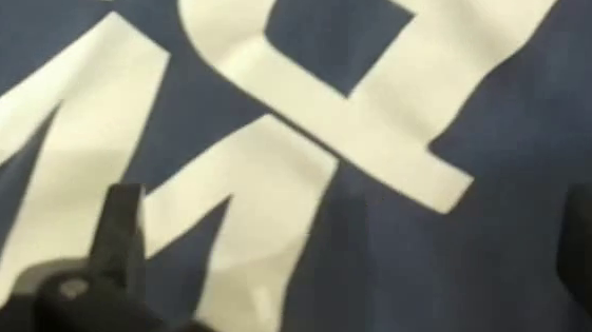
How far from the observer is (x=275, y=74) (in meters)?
0.223

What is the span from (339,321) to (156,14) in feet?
0.352

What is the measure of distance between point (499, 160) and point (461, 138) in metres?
0.013

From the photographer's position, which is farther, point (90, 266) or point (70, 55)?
point (70, 55)

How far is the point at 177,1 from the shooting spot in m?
0.212

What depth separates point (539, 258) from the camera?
0.248 meters

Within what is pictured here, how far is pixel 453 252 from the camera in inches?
9.57

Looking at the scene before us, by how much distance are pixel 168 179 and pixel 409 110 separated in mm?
73

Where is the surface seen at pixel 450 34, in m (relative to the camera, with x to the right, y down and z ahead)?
(0.044, -0.038, 0.228)

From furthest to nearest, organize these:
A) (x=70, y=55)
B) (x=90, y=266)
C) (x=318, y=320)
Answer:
(x=318, y=320) > (x=70, y=55) > (x=90, y=266)

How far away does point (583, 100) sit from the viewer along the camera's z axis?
0.235 meters

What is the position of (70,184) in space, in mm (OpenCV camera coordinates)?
(-66, 6, 220)

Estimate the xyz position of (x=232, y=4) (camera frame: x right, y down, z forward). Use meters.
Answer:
(-0.018, -0.046, 0.215)

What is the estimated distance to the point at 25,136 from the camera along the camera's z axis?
0.215 m

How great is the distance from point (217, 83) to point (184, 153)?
0.023 metres

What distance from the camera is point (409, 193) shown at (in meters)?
0.237

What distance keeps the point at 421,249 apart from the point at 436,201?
0.015 meters

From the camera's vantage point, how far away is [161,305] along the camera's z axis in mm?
233

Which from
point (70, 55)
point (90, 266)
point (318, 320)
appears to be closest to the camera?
point (90, 266)

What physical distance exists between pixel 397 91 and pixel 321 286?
6.3cm

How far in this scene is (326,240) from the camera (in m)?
0.237

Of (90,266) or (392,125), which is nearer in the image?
(90,266)
